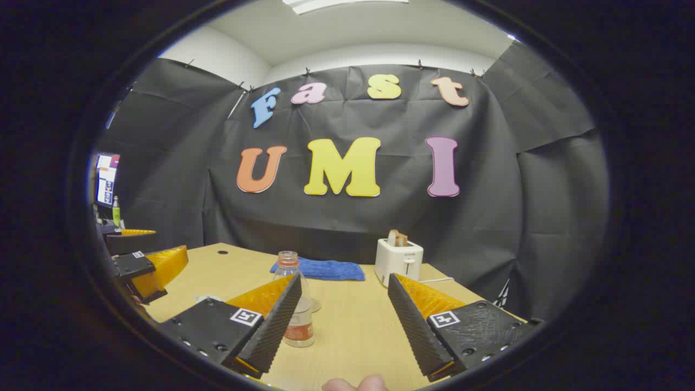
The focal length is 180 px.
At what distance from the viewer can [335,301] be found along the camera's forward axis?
39.0 cm

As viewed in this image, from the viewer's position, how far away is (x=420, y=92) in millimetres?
728

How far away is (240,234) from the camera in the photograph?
765mm

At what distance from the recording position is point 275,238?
722 millimetres

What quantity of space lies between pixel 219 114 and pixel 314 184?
107.3 cm

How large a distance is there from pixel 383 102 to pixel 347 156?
15.72 inches

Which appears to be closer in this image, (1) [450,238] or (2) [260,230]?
(1) [450,238]

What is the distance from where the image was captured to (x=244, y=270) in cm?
49.7

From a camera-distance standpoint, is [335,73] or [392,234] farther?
[335,73]

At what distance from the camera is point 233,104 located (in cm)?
102.0

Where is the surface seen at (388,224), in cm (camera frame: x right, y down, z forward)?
(15.9, 12.7, 65.2)

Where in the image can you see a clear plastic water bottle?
(300, 321)

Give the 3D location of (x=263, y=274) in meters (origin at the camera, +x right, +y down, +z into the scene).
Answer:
(-0.294, 0.309, 0.500)

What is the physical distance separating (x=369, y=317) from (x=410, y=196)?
1.624 ft

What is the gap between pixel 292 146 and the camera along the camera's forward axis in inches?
31.37

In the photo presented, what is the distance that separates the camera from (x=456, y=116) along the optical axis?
25.37 inches

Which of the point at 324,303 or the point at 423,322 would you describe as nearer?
the point at 423,322

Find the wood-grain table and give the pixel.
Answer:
(352, 321)

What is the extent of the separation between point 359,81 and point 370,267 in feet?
3.634
